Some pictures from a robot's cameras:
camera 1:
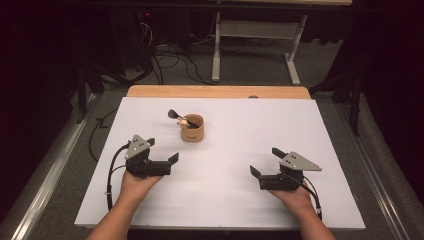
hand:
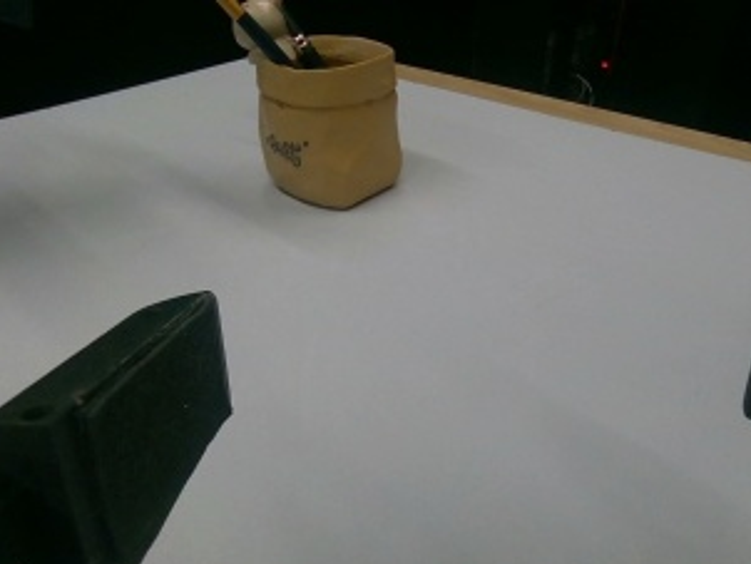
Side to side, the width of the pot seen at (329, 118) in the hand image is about 0.08 m.
